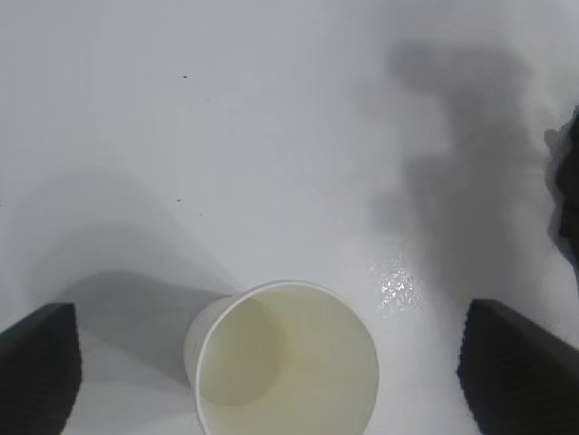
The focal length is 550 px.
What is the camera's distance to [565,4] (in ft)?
1.108

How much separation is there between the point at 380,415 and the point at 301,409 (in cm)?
6.5

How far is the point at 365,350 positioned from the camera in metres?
0.213

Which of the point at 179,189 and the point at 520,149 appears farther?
the point at 520,149

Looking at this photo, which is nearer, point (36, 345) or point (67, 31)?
point (36, 345)

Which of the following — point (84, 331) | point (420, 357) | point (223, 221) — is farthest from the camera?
point (420, 357)

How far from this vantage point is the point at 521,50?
32.6 centimetres

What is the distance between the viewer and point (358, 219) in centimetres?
28.7

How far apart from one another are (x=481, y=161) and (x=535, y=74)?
0.215 ft

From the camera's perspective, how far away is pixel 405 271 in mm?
294

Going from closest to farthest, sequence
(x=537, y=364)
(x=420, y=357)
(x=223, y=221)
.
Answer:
(x=537, y=364)
(x=223, y=221)
(x=420, y=357)

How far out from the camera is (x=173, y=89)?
0.259 m

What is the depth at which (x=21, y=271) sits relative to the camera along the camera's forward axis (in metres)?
0.229

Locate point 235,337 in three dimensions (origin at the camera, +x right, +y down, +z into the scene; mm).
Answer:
(-26, 56, 259)

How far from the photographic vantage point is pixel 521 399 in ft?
0.333

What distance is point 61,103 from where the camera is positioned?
240 mm

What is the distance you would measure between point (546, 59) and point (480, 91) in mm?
50

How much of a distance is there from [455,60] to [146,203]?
0.624ft

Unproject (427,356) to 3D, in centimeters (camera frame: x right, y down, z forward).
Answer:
(7.2, 7.3, 29.4)

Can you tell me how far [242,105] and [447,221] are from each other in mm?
128

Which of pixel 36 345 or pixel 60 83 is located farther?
pixel 60 83

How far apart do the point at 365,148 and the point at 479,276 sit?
9.5 centimetres

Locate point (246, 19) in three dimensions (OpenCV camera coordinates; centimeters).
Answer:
(-2.1, -9.9, 27.5)
